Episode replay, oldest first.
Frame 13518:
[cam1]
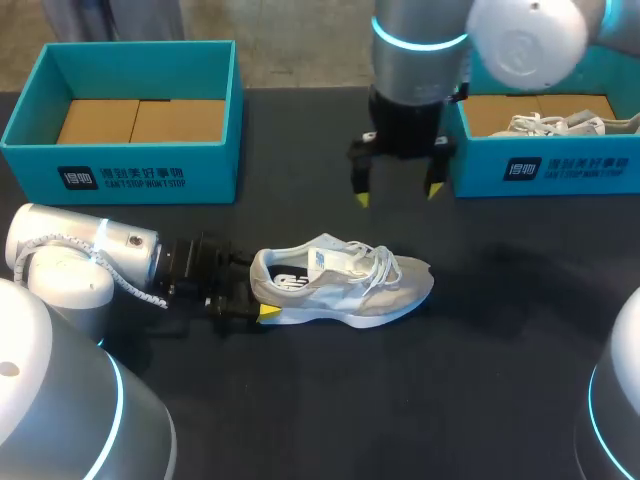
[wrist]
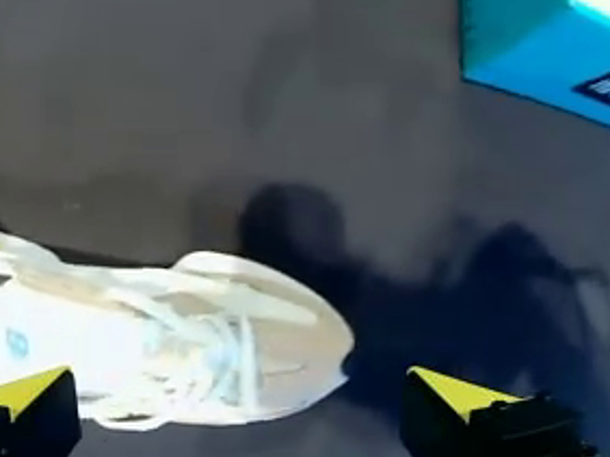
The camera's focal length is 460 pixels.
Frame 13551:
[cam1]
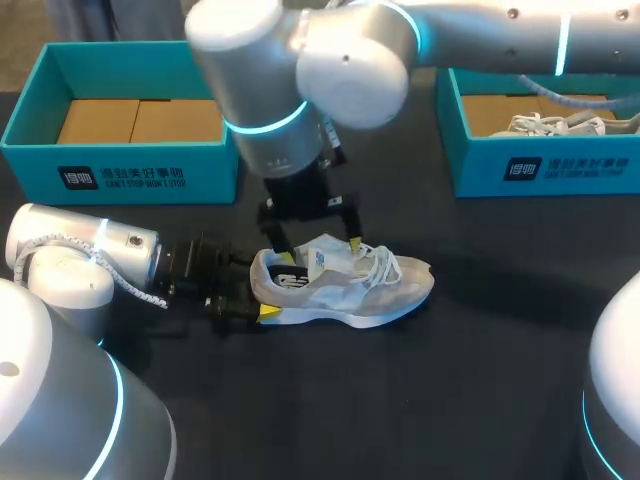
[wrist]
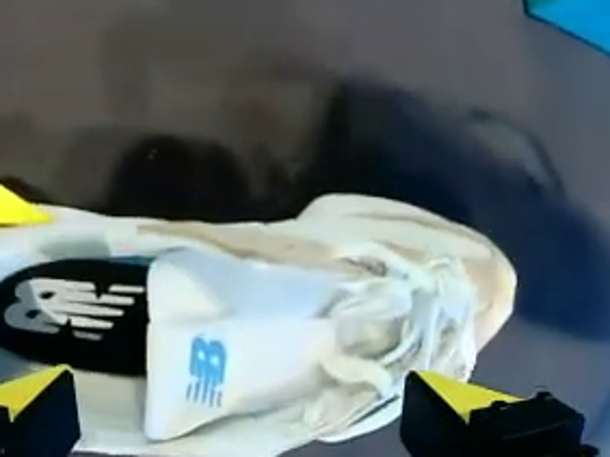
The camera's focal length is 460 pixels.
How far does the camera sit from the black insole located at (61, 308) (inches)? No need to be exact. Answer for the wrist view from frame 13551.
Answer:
7
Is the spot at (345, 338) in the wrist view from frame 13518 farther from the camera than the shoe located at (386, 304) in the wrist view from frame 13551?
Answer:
Yep.
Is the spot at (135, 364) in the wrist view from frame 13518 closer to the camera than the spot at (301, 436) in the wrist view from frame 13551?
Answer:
Nope.
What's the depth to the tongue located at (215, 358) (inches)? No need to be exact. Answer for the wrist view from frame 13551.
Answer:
5
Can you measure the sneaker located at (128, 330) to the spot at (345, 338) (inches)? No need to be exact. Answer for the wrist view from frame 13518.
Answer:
5
